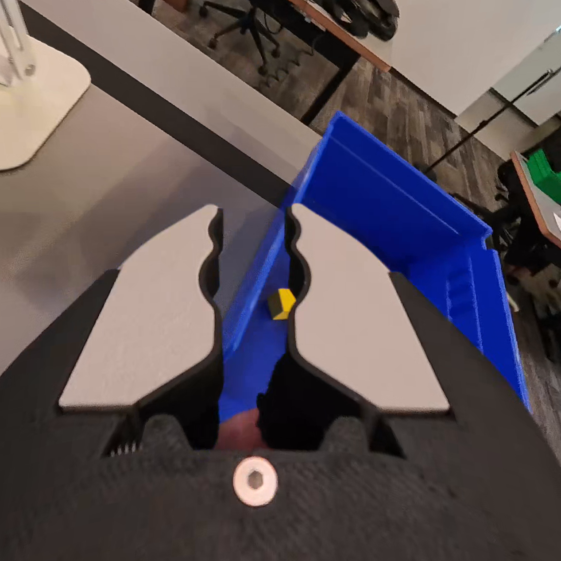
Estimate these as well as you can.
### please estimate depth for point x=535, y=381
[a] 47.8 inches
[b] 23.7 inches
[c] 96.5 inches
c

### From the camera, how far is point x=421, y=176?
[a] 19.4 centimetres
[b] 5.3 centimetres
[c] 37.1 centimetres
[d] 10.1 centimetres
c

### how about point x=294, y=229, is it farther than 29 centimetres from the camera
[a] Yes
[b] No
b

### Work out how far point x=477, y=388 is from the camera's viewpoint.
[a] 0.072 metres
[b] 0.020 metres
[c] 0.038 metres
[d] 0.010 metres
a

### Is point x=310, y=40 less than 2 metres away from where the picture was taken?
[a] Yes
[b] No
a

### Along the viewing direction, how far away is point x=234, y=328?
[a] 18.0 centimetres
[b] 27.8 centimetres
a

